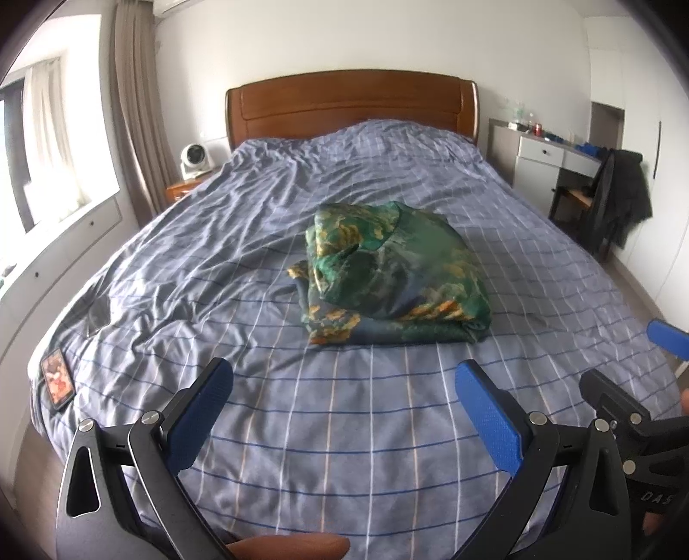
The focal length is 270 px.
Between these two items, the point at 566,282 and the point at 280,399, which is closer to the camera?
the point at 280,399

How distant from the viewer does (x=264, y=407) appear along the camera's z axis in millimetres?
309

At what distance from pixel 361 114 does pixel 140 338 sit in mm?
1831

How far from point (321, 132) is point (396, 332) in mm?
1759

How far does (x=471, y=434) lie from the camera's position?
24.7 centimetres

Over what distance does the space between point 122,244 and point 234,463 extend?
2.389 meters

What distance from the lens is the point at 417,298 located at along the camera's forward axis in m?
0.318

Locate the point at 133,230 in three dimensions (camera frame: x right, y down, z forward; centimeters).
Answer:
(-191.4, -49.0, 181.6)

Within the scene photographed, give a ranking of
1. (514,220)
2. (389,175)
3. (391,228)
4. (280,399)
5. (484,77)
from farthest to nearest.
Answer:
(484,77) > (389,175) > (514,220) > (391,228) > (280,399)

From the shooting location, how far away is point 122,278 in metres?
0.563

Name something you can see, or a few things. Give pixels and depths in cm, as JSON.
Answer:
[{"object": "bed", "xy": [327, 430], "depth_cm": 27.4}]

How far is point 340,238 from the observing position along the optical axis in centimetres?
36.0

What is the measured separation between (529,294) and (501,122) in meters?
1.985

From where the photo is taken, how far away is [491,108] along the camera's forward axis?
1530 mm

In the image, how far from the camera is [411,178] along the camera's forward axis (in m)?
1.070

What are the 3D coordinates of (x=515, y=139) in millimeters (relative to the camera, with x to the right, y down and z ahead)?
(1194, -1005, 1348)

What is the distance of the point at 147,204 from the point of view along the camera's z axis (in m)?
1.803

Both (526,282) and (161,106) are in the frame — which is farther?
(161,106)
